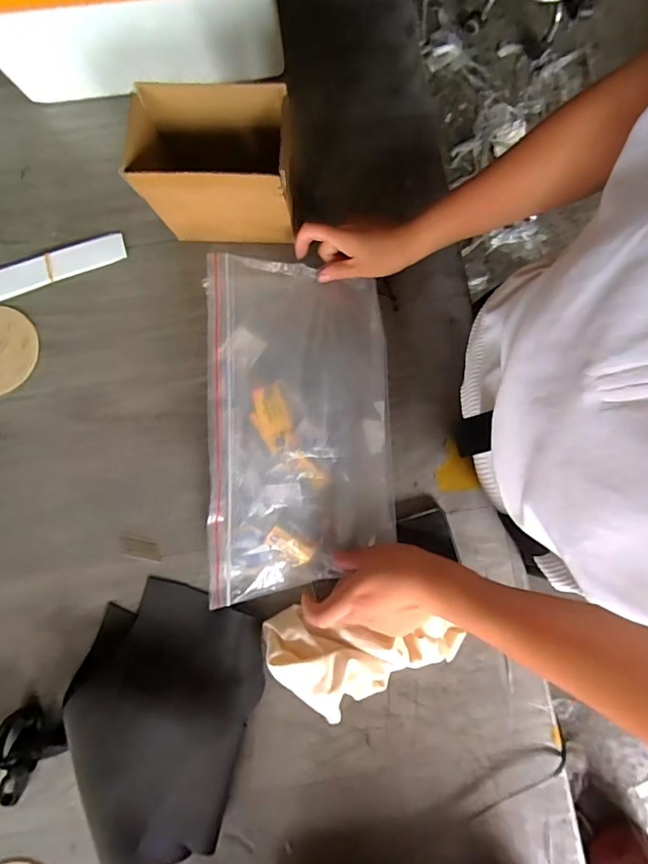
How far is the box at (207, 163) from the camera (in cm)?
51.0
